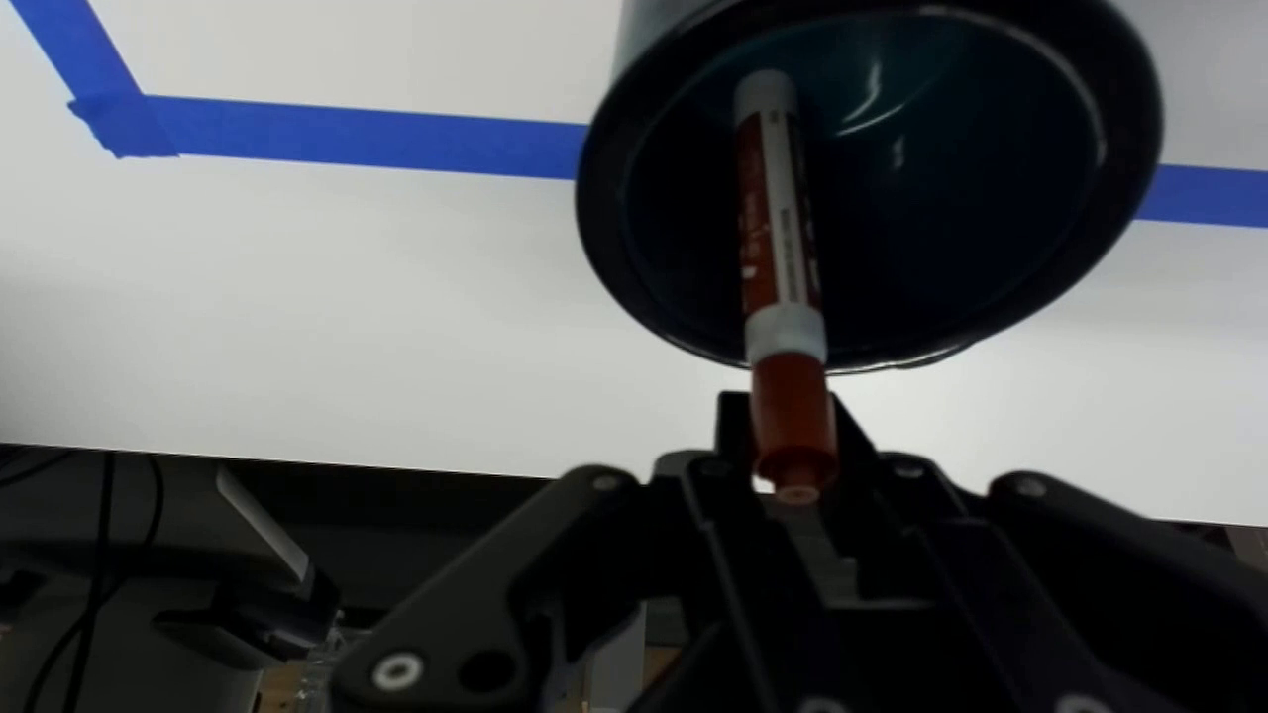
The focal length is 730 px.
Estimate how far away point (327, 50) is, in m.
0.22
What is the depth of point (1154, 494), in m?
0.41
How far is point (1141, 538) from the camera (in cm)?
10.7
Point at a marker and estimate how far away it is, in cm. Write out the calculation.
Pixel: (777, 219)
Edges: (741, 290), (817, 284)
Span in pixels = √((817 - 741)² + (290 - 284)²) = 76 px
True span ≈ 1.6 cm
Depth = focal length · true span / span in pixels = 730 · 1.6 / 76 = 15.4 cm
